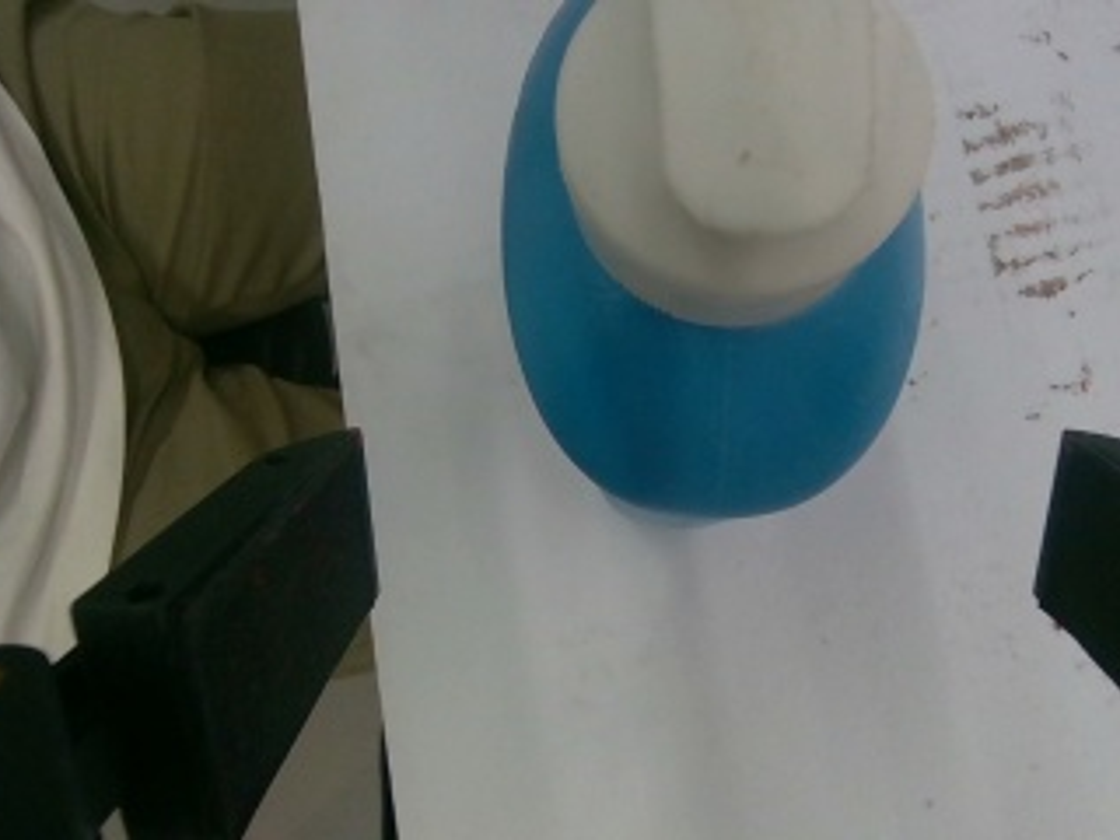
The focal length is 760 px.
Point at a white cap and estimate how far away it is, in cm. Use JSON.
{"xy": [743, 106], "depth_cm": 5.3}
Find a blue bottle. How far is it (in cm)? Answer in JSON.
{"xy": [712, 407], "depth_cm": 8.2}
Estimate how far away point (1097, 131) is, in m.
0.262
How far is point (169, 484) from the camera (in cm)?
34.8
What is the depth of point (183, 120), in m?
0.366
